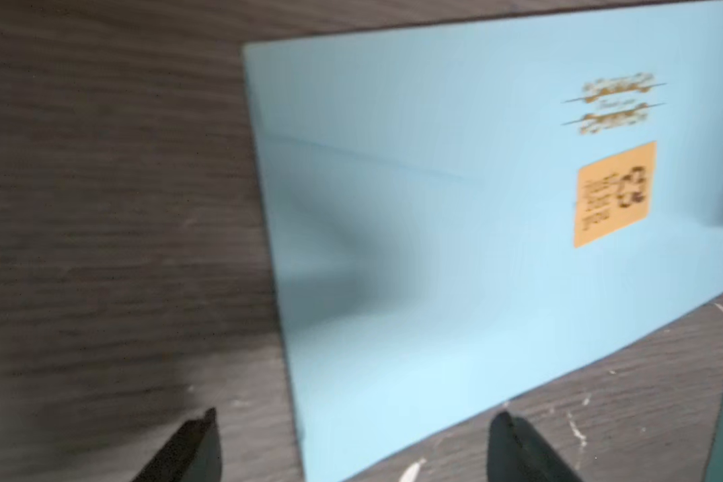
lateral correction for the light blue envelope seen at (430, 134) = 2.2 cm to the right
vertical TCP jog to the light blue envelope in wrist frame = 5.0 cm up
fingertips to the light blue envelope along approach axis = 4.4 cm
